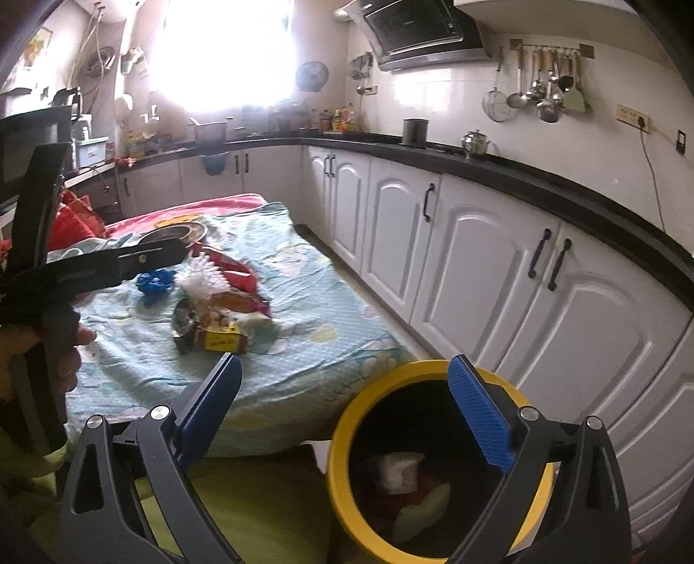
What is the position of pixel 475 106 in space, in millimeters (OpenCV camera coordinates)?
(666, -911, 1009)

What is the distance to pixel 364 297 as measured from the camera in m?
1.336

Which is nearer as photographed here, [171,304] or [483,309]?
[171,304]

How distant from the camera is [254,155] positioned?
1526mm

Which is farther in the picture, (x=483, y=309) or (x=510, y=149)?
(x=510, y=149)

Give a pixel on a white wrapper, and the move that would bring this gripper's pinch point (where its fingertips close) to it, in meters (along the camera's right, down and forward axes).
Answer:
(399, 470), offset (0.075, 0.221, 0.170)

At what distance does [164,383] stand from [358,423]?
214 mm

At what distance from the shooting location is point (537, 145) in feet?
2.659

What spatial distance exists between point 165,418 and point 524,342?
2.469 ft

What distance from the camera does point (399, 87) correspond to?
142.9 centimetres

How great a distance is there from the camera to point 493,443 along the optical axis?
0.067 metres

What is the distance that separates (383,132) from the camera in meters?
1.726

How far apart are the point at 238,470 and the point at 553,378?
0.709 metres

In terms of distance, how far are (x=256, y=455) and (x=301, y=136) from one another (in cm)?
200.9

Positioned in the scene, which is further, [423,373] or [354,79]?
[354,79]

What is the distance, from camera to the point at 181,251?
0.172 m

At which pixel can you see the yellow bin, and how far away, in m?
[342, 490], 0.193 m

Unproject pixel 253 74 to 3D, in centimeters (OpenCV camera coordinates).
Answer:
(-74.7, -172.9, 157.6)

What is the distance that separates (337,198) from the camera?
55.01 inches
